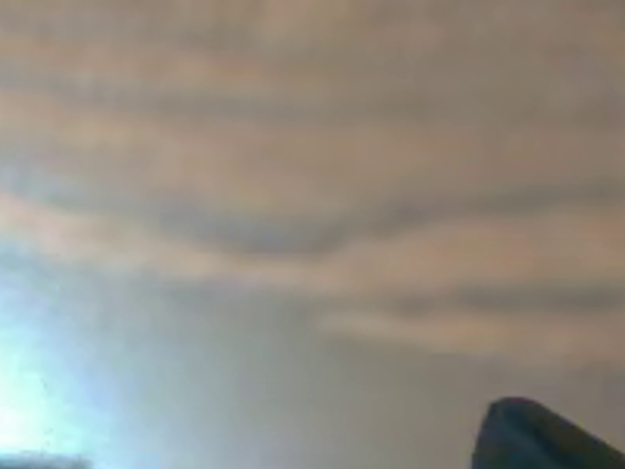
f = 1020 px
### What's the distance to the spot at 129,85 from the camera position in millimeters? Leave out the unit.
269

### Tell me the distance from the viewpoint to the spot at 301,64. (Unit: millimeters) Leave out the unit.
268

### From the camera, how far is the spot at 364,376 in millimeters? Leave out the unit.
277

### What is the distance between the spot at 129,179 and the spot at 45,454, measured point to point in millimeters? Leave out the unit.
80

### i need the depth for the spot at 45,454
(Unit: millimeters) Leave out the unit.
279

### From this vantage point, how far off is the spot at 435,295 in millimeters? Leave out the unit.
275

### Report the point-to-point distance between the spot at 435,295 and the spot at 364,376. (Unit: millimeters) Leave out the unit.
28

